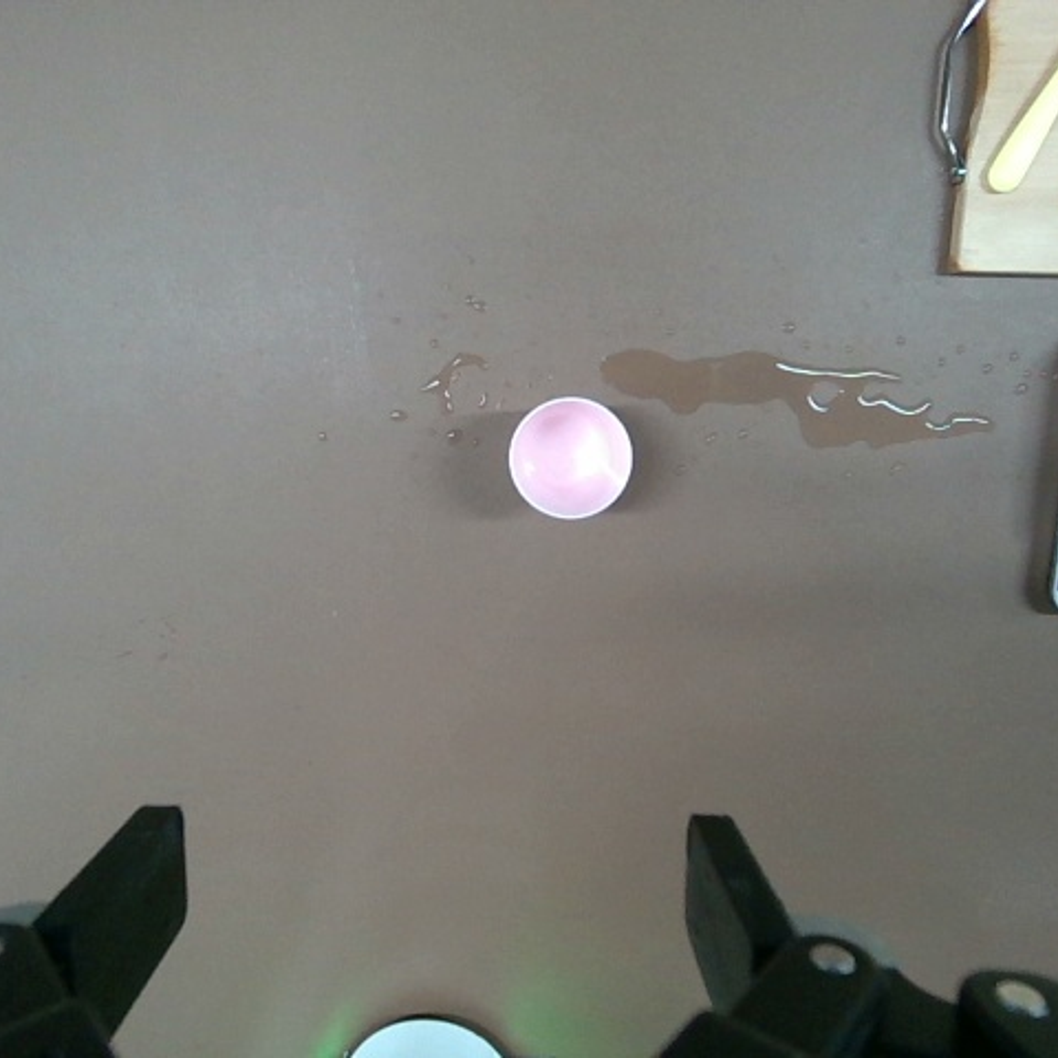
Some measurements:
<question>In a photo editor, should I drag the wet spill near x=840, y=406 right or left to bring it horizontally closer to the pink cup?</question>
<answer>left</answer>
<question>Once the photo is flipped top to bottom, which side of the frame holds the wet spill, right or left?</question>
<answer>right</answer>
